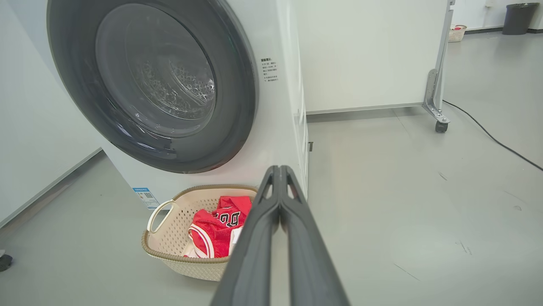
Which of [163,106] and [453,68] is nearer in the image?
[163,106]

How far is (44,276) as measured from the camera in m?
0.636

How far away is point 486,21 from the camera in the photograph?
2447mm

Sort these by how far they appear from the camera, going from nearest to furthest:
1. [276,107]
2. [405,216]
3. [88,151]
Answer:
[276,107] → [405,216] → [88,151]

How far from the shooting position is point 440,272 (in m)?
0.454

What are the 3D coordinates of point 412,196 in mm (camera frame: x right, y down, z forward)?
(446, 85, 644)

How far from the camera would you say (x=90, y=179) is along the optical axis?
115.1cm

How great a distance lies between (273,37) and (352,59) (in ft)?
2.292

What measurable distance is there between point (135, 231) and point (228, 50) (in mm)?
708

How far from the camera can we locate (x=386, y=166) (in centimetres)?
78.2

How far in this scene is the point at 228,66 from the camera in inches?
15.28

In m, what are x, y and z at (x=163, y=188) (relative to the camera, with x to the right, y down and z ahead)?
(-0.351, 0.059, 0.675)

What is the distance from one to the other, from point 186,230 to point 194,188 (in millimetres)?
134

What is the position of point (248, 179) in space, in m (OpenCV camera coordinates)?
(-0.065, 0.027, 0.599)

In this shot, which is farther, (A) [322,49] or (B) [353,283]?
(A) [322,49]

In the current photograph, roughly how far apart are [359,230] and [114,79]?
0.767m

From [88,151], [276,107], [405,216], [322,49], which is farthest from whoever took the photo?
[88,151]

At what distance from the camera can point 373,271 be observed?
1.601 feet

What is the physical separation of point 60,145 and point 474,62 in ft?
9.547

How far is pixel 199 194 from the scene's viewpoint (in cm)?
63.7

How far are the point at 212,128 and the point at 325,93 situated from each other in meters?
0.739

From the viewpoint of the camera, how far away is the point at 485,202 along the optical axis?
57.1cm

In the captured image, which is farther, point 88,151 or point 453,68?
point 453,68
